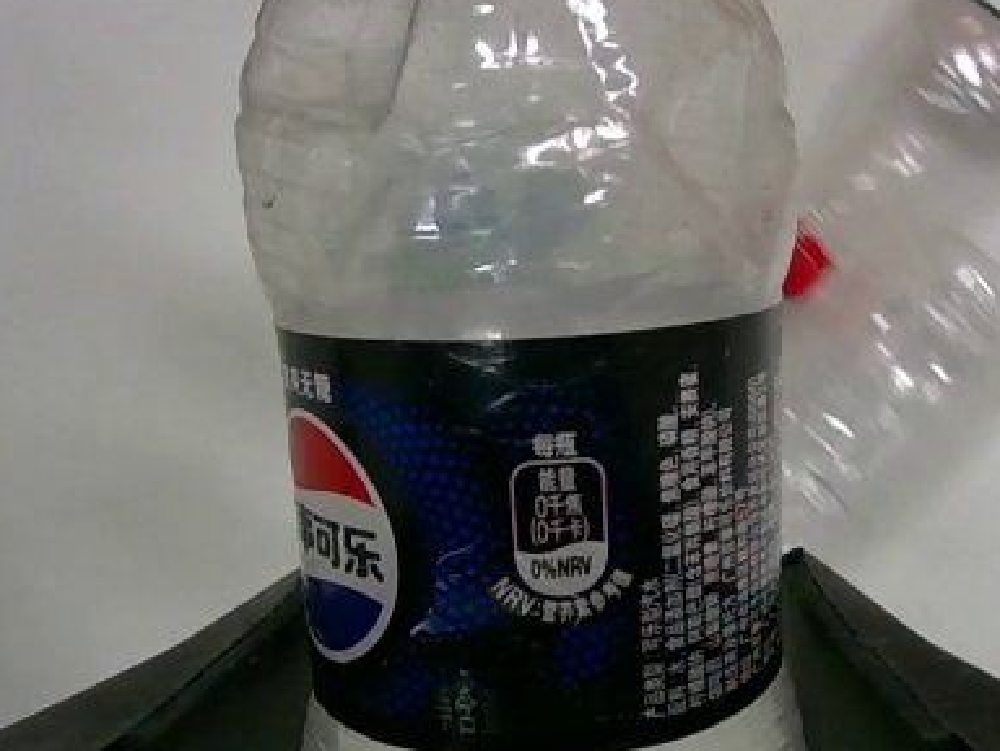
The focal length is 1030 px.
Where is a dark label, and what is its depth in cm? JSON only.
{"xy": [538, 518], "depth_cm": 9.2}
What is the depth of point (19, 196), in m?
0.527
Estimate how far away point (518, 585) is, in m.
0.093
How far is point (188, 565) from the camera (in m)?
0.438
